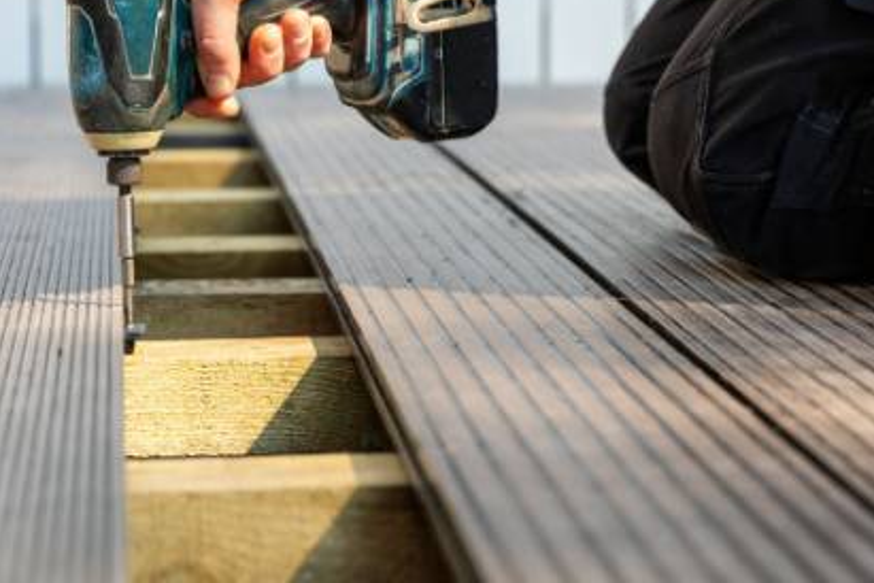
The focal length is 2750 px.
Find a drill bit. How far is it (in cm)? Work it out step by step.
Pixel: (126, 237)
Opposite edges: (122, 156), (130, 352)
Apparent size = sqrt((130 - 122)^2 + (352 - 156)^2) = 196 px
Physical size: about 10.5 cm
Distance = focal length * physical size / apparent size = 2750 * 10.5 / 196 = 147.3 cm
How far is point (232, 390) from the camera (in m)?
1.398
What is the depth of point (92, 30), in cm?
144.8
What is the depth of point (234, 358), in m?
1.396
